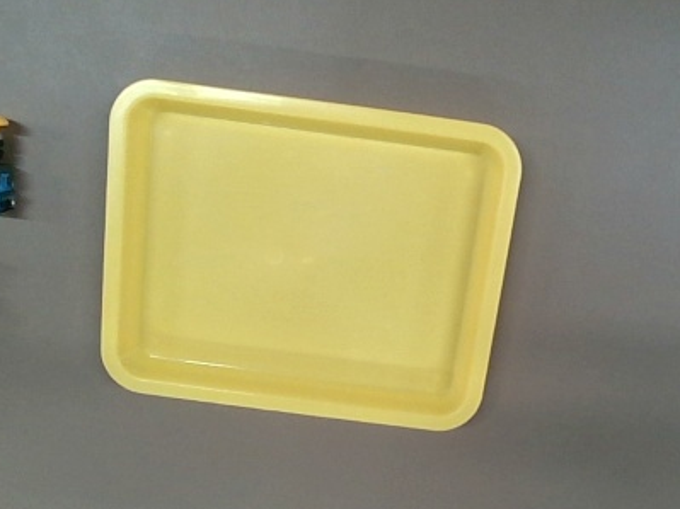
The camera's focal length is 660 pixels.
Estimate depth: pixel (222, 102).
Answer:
543 mm.
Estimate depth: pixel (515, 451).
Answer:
587 mm.
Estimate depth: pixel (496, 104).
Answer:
548 mm.
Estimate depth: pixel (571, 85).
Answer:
541 mm.
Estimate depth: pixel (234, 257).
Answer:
583 mm.
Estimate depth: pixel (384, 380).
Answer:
590 mm.
